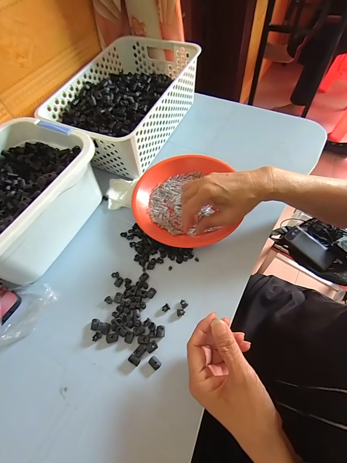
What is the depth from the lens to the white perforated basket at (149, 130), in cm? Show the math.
Edge pixels: (194, 44), (94, 166)
Real size across the view ≈ 33.6 cm
Size in pixels = √((194 − 94)² + (166 − 44)²) = 158 px
Focal length ≈ 230 px
Depth = focal length × real size ÷ size in pixels = 230 × 33.6 ÷ 158 = 48.9 cm
